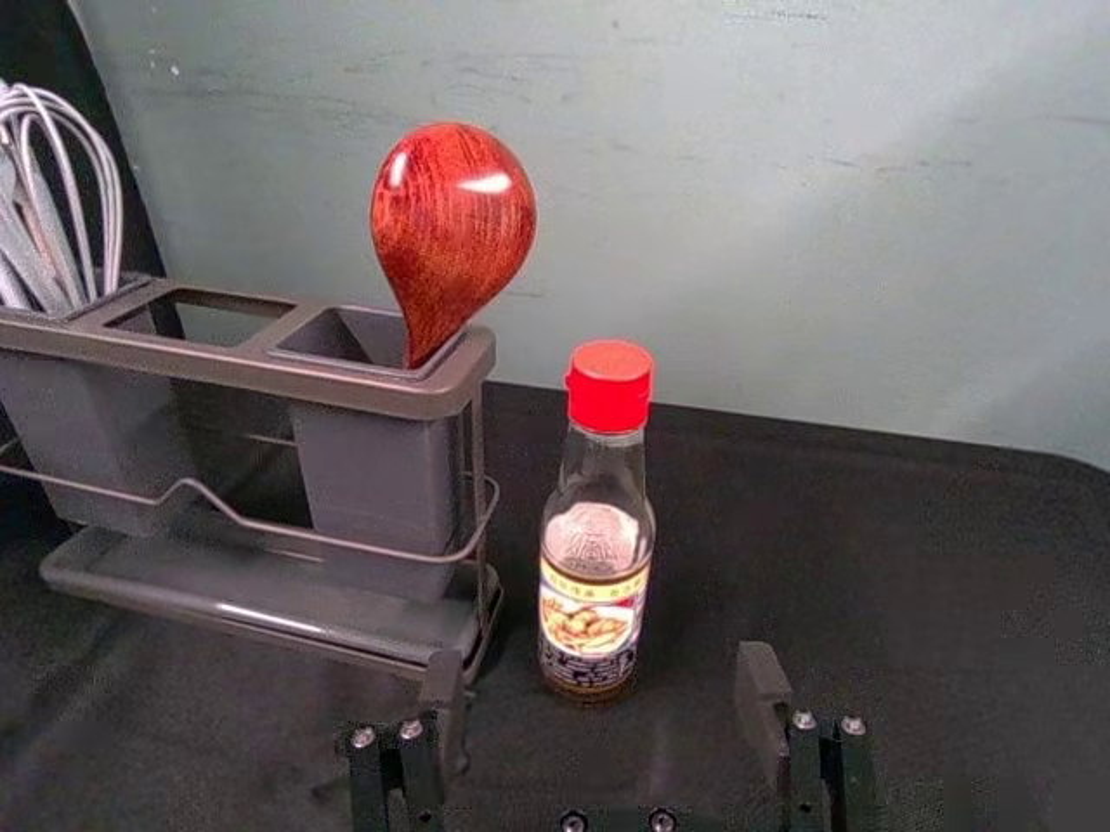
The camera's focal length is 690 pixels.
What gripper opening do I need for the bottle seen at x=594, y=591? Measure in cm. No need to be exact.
4 centimetres wide.

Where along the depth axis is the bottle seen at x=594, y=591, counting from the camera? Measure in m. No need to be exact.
It's roughly 0.27 metres from the lens.

